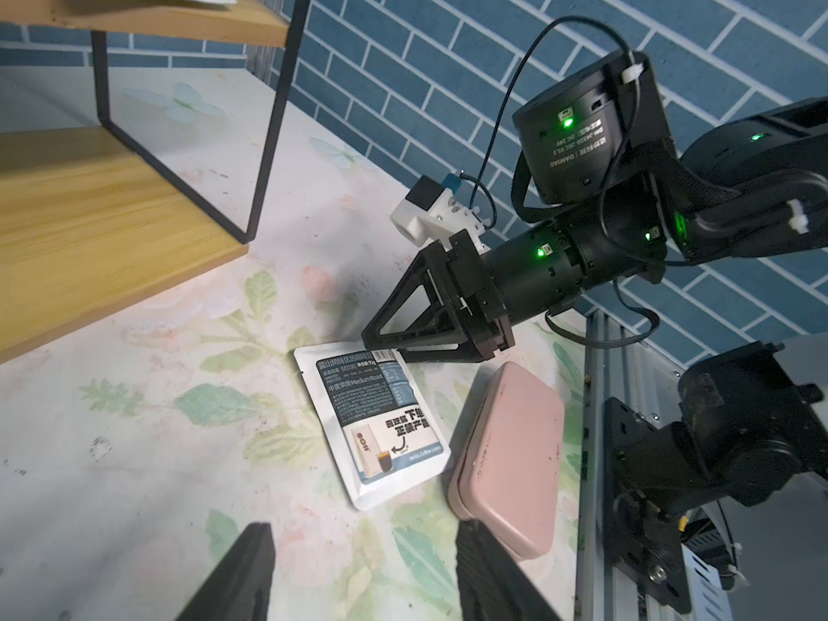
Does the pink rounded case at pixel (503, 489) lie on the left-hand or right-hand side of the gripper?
right
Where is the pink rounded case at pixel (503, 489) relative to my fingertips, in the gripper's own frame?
9.8 centimetres to the right; 12.8 centimetres down; 11.6 centimetres forward
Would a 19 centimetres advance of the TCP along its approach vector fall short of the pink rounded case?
nope
